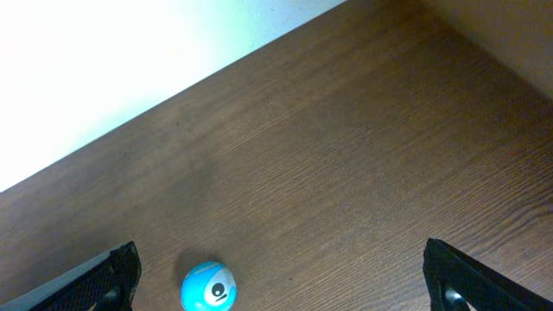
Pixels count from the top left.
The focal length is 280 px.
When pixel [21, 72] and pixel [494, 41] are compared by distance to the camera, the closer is pixel [21, 72].
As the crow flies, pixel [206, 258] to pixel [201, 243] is 2 centimetres.
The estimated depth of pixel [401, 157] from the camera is 36 centimetres.
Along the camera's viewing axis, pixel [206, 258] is 35 centimetres out.
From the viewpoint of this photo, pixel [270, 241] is 35 centimetres away.
